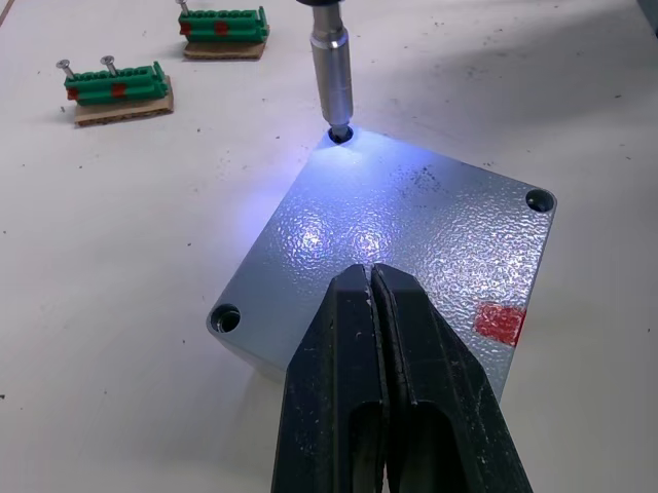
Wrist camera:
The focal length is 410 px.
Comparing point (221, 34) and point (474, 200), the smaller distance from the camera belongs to point (474, 200).
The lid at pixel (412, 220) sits 115 mm from the camera.
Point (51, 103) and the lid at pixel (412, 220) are 227 mm apart.
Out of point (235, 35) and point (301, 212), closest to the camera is point (301, 212).
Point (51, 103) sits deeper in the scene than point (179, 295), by 62 mm.
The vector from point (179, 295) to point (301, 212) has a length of 77 mm.
